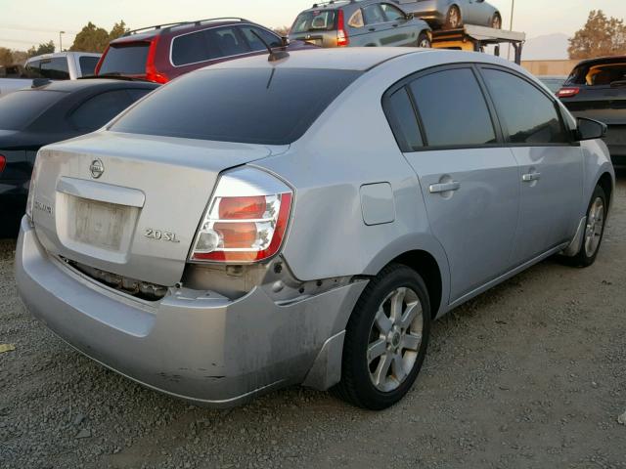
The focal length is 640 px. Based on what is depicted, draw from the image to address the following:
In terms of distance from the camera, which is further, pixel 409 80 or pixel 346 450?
pixel 409 80

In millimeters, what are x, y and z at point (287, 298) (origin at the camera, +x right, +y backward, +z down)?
(-95, -2350, 235)

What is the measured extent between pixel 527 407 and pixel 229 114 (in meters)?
1.95

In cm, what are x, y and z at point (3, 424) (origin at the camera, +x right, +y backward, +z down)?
(-136, -280, 83)

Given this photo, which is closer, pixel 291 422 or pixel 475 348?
pixel 291 422

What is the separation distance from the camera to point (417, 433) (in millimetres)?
2781

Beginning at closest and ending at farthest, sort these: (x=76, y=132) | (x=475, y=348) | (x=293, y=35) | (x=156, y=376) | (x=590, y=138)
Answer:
(x=156, y=376)
(x=475, y=348)
(x=590, y=138)
(x=76, y=132)
(x=293, y=35)

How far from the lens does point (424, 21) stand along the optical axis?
1449 centimetres

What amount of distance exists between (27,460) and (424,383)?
6.01 feet

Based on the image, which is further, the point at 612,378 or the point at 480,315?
the point at 480,315

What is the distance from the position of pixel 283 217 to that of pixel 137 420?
4.09ft

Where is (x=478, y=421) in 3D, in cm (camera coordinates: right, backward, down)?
(74, -287, 84)

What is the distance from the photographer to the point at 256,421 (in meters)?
2.86

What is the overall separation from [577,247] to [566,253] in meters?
0.09

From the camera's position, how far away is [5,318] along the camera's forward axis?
3947 mm

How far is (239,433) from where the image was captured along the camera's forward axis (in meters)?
2.77

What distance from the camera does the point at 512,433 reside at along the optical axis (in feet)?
9.12

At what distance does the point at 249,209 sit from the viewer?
2.28 metres

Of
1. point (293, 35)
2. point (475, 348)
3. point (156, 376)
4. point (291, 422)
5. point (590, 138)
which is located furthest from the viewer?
point (293, 35)

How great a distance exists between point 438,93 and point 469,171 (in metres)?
0.44

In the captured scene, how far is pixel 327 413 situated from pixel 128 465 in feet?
2.93

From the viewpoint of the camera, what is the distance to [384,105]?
2.97 meters

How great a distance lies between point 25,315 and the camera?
13.1ft
